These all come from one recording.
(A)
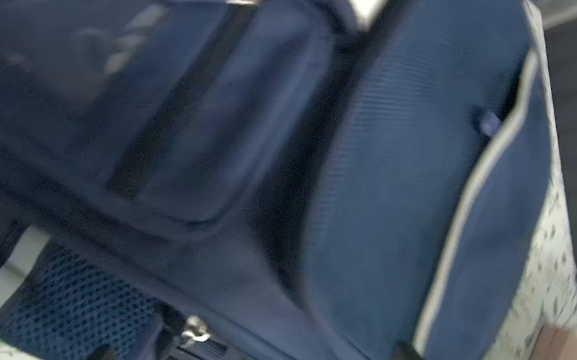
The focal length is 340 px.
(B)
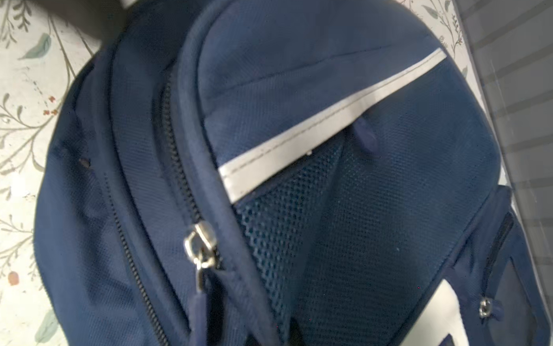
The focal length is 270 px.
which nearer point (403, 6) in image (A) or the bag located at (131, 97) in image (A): The bag located at (131, 97) in image (A).
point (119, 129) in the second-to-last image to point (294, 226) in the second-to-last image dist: 7.7 cm.
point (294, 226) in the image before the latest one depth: 14.1 cm.
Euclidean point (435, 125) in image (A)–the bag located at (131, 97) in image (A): 15.6 cm.
